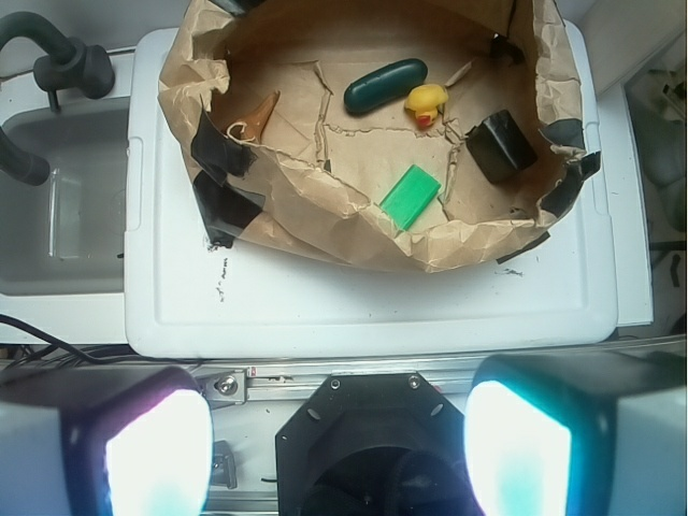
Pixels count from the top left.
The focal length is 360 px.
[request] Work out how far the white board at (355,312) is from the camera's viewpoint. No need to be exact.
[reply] Approximately 12 inches.
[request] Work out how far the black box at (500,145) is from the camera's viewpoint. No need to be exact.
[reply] Approximately 10 inches.
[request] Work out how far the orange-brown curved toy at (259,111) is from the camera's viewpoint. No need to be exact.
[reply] Approximately 12 inches.
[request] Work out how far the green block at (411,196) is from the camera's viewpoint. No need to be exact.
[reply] Approximately 11 inches.
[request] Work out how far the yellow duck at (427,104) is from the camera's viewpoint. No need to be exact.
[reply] Approximately 11 inches.
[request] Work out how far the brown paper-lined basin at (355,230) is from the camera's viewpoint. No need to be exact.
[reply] Approximately 7 inches.
